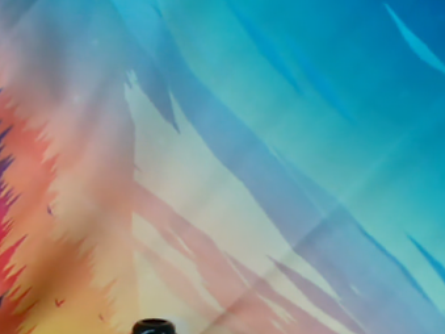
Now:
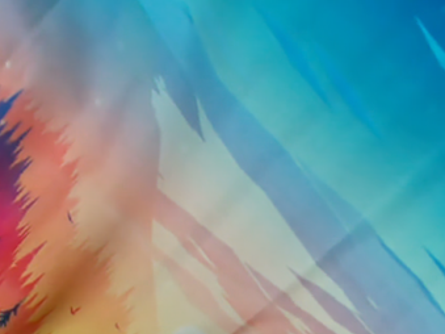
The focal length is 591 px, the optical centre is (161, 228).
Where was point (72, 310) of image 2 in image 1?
[57, 303]
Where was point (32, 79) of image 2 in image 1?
[10, 79]
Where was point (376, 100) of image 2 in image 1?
[346, 86]
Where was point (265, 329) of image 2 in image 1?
[247, 317]
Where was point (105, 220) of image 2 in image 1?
[85, 212]
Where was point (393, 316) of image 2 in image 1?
[375, 301]
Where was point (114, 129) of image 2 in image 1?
[91, 124]
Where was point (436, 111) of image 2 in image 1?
[408, 95]
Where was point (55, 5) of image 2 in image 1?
[31, 8]
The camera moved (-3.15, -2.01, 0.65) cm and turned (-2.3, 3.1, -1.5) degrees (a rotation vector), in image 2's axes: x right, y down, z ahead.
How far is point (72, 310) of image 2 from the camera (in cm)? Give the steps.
In image 1: (57, 303)
Lens distortion: small
With the camera's turn undone = (57, 303) rotated by (2.3, -3.1, 1.5) degrees = (23, 277)
Shift in x = 23 - 72 = -49 px
Pixels from centre = 23 - 161 = -138 px
Depth = (focal length * move right - pixels from centre * move ahead) / shift = (591 * (-3.15) - (-138) * 0.65) / (-49) = (-1861.65 - (-89.7)) / (-49) = -1771.95 / (-49) = 36.2 cm
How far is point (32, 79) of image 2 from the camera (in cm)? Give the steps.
In image 1: (10, 79)
Lens distortion: small
With the camera's turn undone = (10, 79) rotated by (2.3, -3.1, 1.5) degrees = (-22, 47)
Shift in x = -22 - 32 = -54 px
Pixels from centre = -22 - 161 = -183 px
Depth = (focal length * move right - pixels from centre * move ahead) / shift = (591 * (-3.15) - (-183) * 0.65) / (-54) = (-1861.65 - (-118.95)) / (-54) = -1742.7 / (-54) = 32.3 cm
